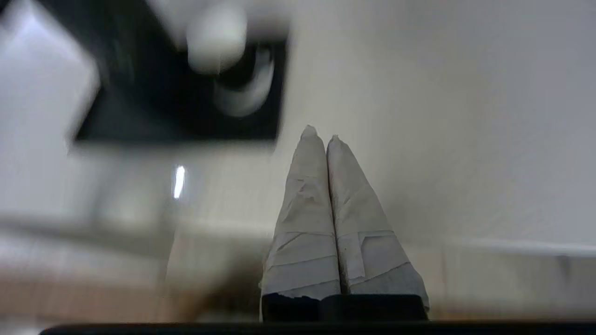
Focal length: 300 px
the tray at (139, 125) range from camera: 477 millimeters
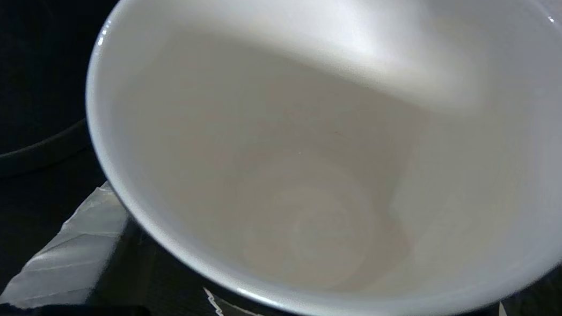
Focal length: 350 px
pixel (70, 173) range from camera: 155 millimeters
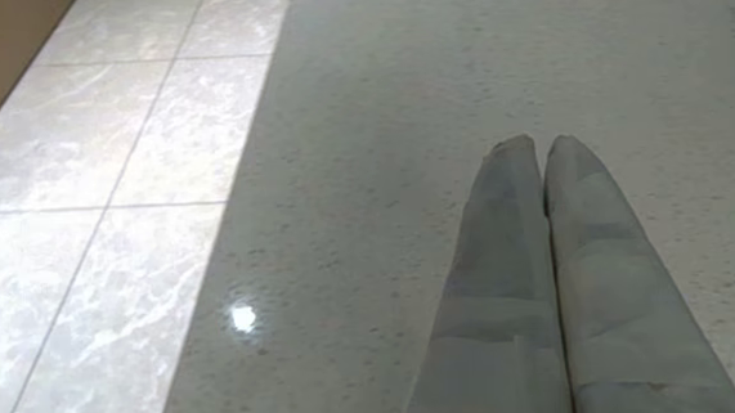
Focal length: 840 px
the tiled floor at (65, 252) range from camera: 1913 millimeters
